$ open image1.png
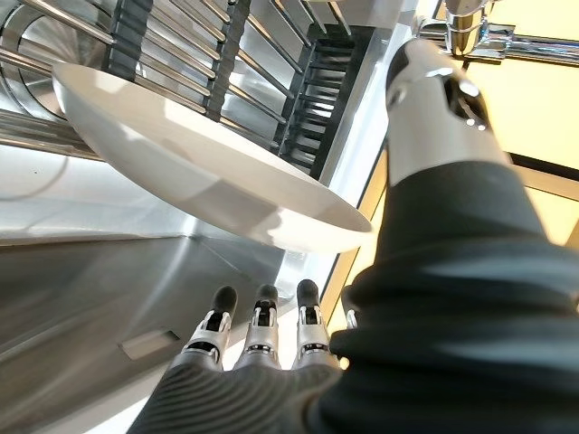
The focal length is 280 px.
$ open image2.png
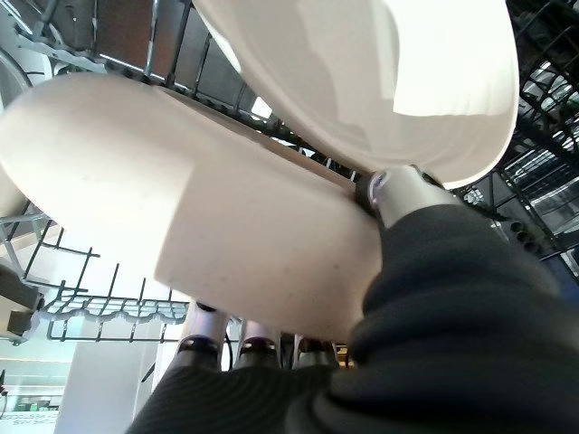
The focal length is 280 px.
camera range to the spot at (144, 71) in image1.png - 9.6 inches
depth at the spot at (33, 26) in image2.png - 6.7 inches
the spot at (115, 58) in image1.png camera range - 8.9 inches
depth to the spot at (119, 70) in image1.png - 9.1 inches
